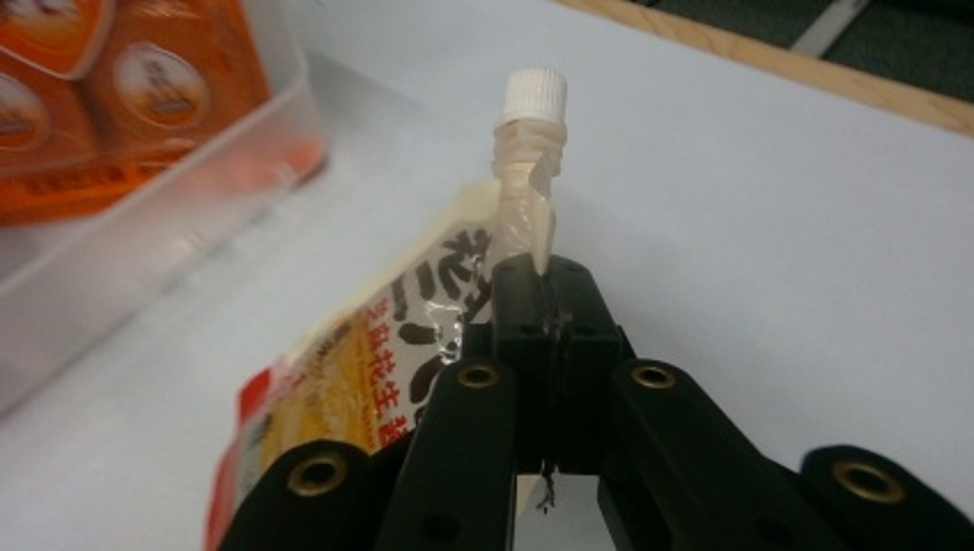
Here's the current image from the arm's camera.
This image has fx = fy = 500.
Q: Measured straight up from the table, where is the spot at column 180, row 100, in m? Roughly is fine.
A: approx. 0.05 m
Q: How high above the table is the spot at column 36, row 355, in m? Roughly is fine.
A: approx. 0.02 m
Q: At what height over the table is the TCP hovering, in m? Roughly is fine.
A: approx. 0.08 m
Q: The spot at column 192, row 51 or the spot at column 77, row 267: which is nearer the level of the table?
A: the spot at column 77, row 267
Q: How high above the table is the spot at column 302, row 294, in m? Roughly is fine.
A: approx. 0.00 m
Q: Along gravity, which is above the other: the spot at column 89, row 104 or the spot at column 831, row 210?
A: the spot at column 89, row 104
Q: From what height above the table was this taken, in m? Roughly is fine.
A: approx. 0.18 m
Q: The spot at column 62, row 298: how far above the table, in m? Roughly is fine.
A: approx. 0.03 m
